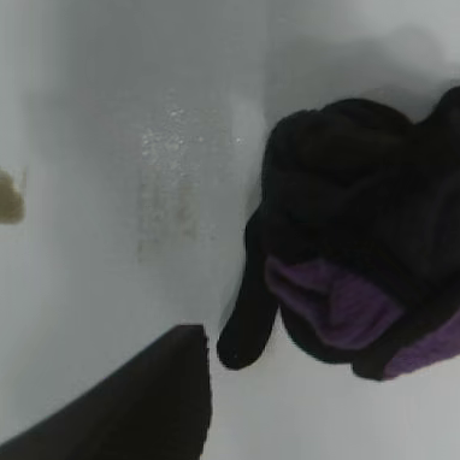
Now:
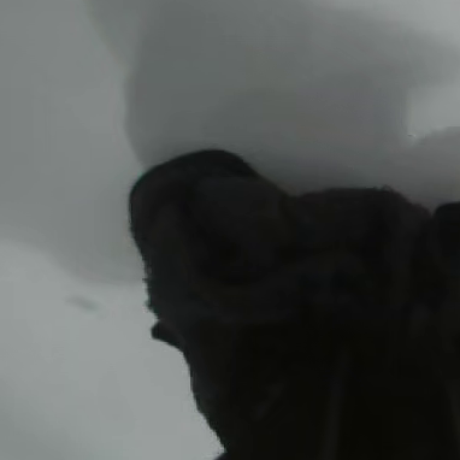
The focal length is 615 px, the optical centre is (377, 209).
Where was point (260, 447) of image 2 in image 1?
on the gripper
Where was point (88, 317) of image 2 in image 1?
out of view
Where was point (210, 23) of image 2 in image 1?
out of view
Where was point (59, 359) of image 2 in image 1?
out of view
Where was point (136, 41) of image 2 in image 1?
out of view
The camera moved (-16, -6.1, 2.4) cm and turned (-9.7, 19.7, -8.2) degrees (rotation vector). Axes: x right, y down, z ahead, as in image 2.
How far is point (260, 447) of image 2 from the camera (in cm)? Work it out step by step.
In image 1: it moves with the camera, so can't triangulate
Estimated depth ~ 7.6 cm
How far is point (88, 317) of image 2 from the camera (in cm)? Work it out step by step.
In image 1: out of view, so can't triangulate
Estimated depth ~ 14.4 cm
